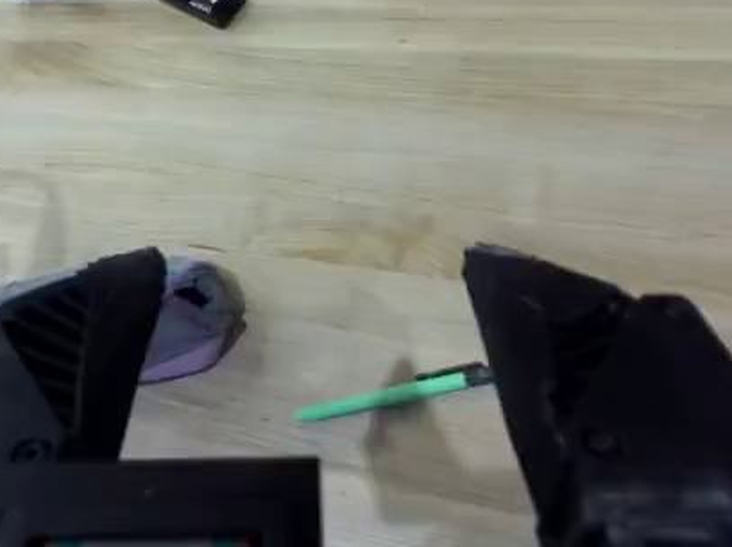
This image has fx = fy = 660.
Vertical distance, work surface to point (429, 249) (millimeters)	0
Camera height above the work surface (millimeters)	439
